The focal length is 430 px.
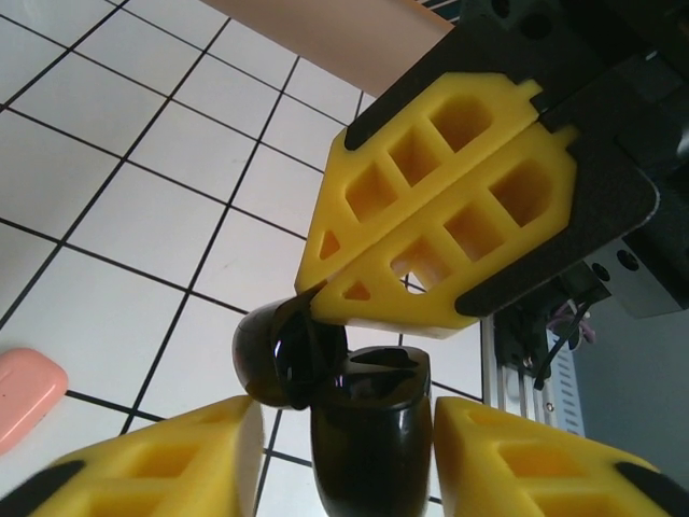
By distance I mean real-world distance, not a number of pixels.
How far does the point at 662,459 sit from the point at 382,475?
0.592m

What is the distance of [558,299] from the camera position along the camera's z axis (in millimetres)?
475

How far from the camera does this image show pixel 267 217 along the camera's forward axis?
0.422 metres

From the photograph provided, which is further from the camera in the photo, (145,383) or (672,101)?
(145,383)

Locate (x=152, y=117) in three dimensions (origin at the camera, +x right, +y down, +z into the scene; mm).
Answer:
(-189, -142, 420)

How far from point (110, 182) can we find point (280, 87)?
10.01 inches

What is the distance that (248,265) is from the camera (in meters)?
0.385

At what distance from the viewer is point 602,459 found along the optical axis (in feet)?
0.211

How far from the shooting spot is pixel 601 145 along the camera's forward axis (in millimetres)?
75

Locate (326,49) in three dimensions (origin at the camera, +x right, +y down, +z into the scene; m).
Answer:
(-0.024, -0.322, 0.644)

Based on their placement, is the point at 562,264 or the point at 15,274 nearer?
the point at 562,264

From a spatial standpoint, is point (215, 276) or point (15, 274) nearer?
point (15, 274)

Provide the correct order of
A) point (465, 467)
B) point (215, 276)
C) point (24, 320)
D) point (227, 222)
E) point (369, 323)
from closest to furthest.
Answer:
point (465, 467) < point (369, 323) < point (24, 320) < point (215, 276) < point (227, 222)

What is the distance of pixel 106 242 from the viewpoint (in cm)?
33.8

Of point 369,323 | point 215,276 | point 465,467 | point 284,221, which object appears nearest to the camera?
point 465,467

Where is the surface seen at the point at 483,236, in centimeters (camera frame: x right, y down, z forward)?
(2.9, -0.5, 8.6)

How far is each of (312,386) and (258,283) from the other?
0.303 m

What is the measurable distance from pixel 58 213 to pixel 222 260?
0.131 metres

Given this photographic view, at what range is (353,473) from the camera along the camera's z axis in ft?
0.227

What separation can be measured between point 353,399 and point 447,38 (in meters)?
0.075

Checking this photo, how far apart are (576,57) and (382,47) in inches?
24.25

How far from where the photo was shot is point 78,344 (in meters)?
0.294

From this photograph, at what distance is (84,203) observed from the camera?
0.346m
